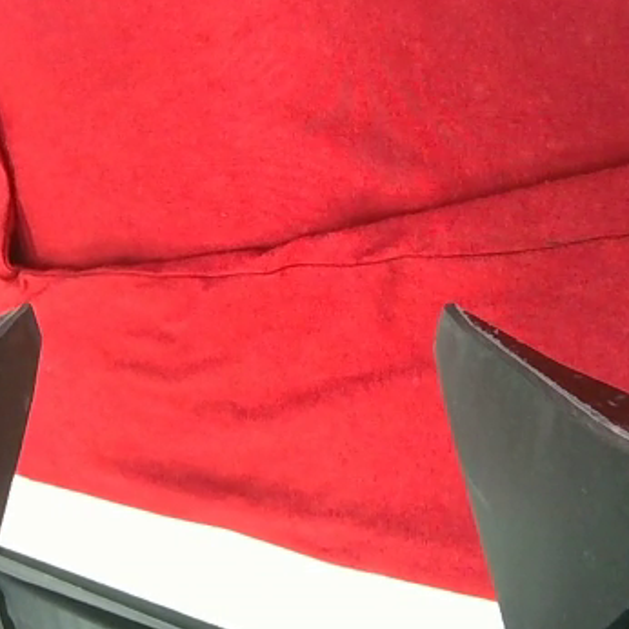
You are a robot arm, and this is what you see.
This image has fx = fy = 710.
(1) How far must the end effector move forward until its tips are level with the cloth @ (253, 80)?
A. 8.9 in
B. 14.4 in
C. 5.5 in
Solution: C
